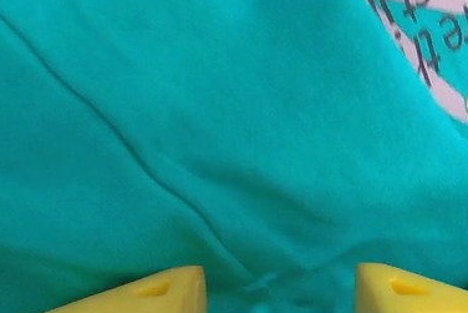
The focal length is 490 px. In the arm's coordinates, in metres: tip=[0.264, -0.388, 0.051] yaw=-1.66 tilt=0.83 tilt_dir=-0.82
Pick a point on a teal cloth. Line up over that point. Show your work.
Teal cloth: at (147, 19)
Going straight down, the gripper lands at: (261, 286)
Gap right in the picture: about -0.026 m
Gap up in the picture: about 0.049 m
Picture right, in the arm's axes = (cos(yaw), sin(yaw)) = (cos(-1.66), sin(-1.66)) = (-0.089, -0.996)
Picture up, in the arm's axes = (-sin(yaw), cos(yaw)) = (0.996, -0.089)
Move = gap right * picture right + gap up * picture up = -0.026 * (-0.089, -0.996) + 0.049 * (0.996, -0.089) = (0.051, 0.022) m
Target = tip + move = (0.264, -0.388) + (0.051, 0.022) = (0.315, -0.366) m
Length of the move = sqrt(0.051^2 + 0.022^2) = 0.056 m
Already lined up (within 0.02 m)? 0.056 >= 0.02, so no
